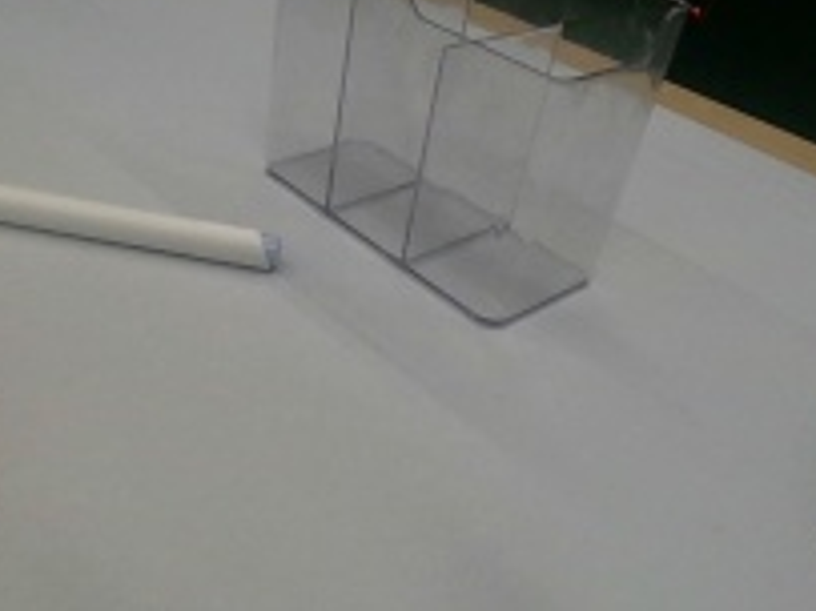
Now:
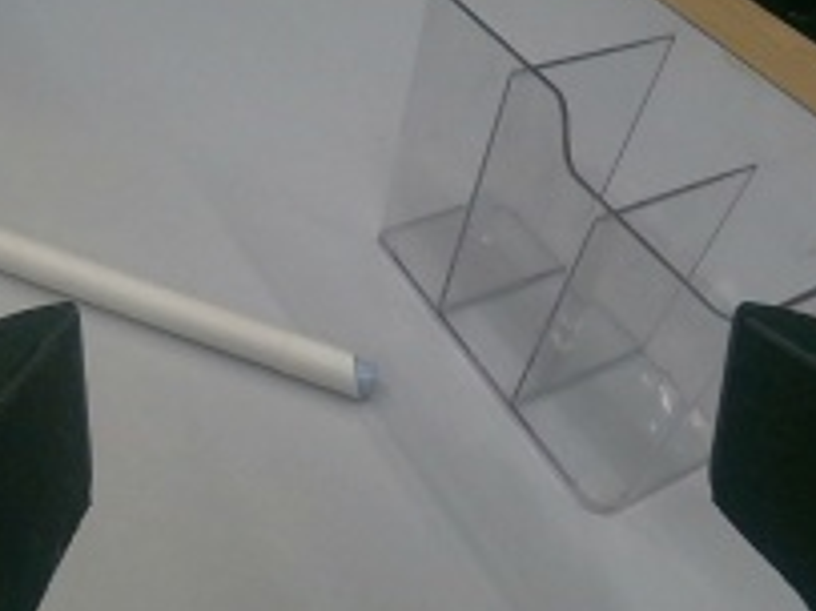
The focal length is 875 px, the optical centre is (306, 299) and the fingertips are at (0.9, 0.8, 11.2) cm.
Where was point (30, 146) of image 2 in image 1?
out of view
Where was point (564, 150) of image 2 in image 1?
[410, 1]
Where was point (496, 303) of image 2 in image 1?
[374, 204]
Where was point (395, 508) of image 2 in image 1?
[317, 339]
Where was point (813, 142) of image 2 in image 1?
out of view
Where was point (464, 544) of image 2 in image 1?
[383, 359]
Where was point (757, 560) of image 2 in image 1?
[633, 345]
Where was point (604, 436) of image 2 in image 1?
[486, 280]
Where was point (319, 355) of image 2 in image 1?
[227, 235]
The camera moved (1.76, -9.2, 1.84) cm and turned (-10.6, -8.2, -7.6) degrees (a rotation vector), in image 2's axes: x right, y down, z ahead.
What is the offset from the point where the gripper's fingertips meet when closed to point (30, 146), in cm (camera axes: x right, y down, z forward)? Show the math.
Same point in image 1: out of view, so can't triangulate
Estimated depth ≈ 32.9 cm
Right of the camera = (x - centre x) * depth / focal length = (30 - 306) * 32.9 / 875 = -10.4 cm
Down from the camera = (y - centre y) * depth / focal length = (146 - 299) * 32.9 / 875 = -5.8 cm
From the fingertips = (right, down, depth) - fingertips = (-10.4, -5.8, 32.9) - (0.9, 0.8, 11.2) = (-11.3, -6.6, 21.7) cm
Between the fingers? no
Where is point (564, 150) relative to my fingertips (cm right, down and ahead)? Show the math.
Same point in image 1: (410, 1)
Lens distortion: small
With the camera's turn undone = (410, 1) rotated by (10.6, 8.2, 7.6) degrees = (610, -180)
Parallax in y = -180 - 150 = -330 px
Pixels from centre = -180 - 299 = -479 px
Depth = (focal length * move down - pixels from centre * move ahead) / parallax = (875 * (-9.2) - (-479) * 1.84) / (-330) = (-8050 - (-881.36)) / (-330) = -7168.64 / (-330) = 21.7 cm
Right of the camera = (x - centre x) * depth / focal length = (564 - 306) * 21.7 / 875 = 6.4 cm
Down from the camera = (y - centre y) * depth / focal length = (150 - 299) * 21.7 / 875 = -3.7 cm
From the fingertips = (right, down, depth) - fingertips = (6.4, -3.7, 21.7) - (0.9, 0.8, 11.2) = (5.5, -4.5, 10.5) cm
Between the fingers? no
